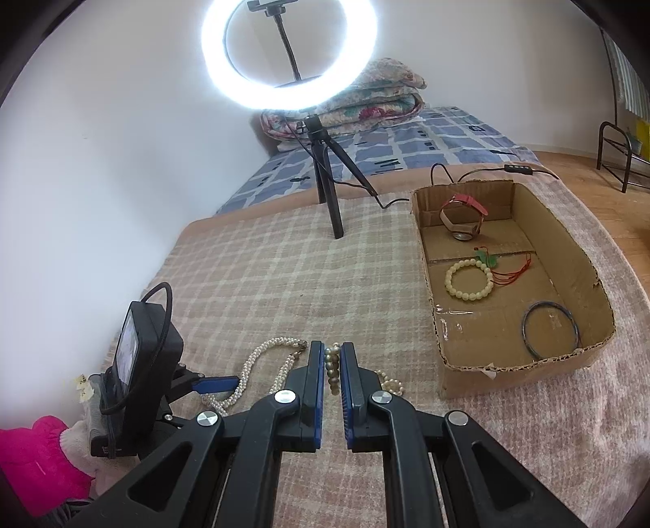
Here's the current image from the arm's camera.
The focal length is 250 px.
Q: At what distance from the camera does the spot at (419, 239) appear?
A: 23.1 centimetres
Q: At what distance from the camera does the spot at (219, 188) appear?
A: 78.6 centimetres
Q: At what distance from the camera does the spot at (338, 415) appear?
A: 19.9 centimetres
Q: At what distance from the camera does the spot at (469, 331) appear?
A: 20.4 centimetres
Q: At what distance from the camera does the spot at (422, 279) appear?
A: 27.5 centimetres
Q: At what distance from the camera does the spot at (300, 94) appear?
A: 28.4 centimetres
